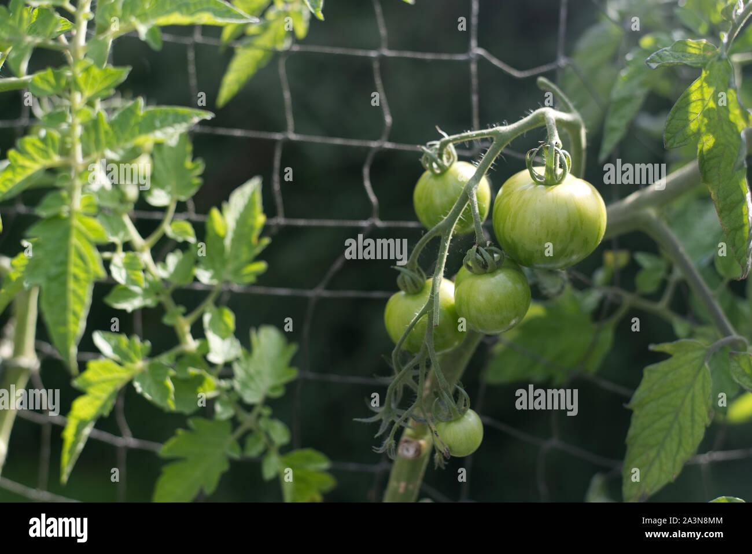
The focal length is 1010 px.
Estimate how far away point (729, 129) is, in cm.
51.7
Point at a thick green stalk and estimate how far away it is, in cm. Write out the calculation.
Location: (421, 433)
Opposite edges: (393, 501), (469, 331)
Span in pixels = √((469 - 393)² + (501 - 331)²) = 186 px
True span ≈ 10.8 cm
Distance from the camera = focal length · true span / span in pixels = 1010 · 10.8 / 186 = 58.6 cm
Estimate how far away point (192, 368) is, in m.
0.629
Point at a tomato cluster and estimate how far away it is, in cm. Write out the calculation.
Location: (495, 274)
Opposite edges: (436, 430), (567, 173)
Span in pixels = √((567 - 436)² + (430 - 173)²) = 288 px
True span ≈ 14.3 cm
Distance from the camera = focal length · true span / span in pixels = 1010 · 14.3 / 288 = 50.1 cm
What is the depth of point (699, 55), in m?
0.518
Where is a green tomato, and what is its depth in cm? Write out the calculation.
Location: (548, 220)
Opposite edges: (493, 217), (604, 225)
Span in pixels = √((604 - 493)² + (225 - 217)²) = 111 px
True span ≈ 5.5 cm
Distance from the camera = focal length · true span / span in pixels = 1010 · 5.5 / 111 = 50.0 cm
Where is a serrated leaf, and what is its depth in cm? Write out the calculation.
Location: (666, 418)
Opposite edges: (636, 500), (693, 340)
Span in pixels = √((693 - 636)² + (500 - 340)²) = 170 px
True span ≈ 9.9 cm
Distance from the camera = focal length · true span / span in pixels = 1010 · 9.9 / 170 = 58.8 cm
